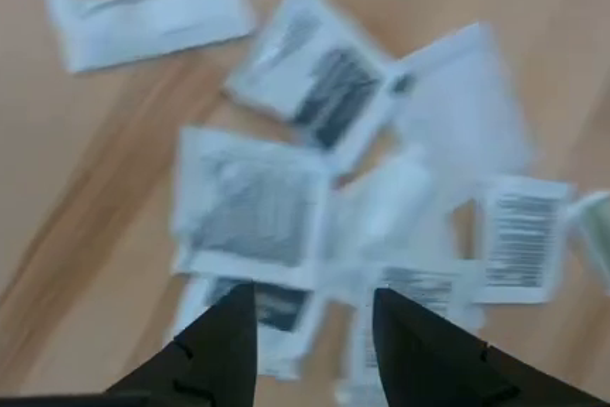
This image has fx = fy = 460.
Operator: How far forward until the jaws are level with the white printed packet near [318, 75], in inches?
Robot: 3.0 in along the approach axis.
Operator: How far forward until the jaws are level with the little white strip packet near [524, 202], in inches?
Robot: 3.8 in along the approach axis.
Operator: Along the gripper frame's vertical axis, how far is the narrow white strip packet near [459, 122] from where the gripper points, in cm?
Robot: The up/down offset of the narrow white strip packet near [459, 122] from the tool axis, in the gripper frame, is 3.1 cm up.
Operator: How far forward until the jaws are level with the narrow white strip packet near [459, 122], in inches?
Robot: 3.7 in along the approach axis.
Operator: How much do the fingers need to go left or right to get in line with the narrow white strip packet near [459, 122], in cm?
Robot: It's 6.3 cm to the right.
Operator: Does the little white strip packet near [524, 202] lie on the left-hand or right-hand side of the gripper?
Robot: It's right for the little white strip packet near [524, 202].
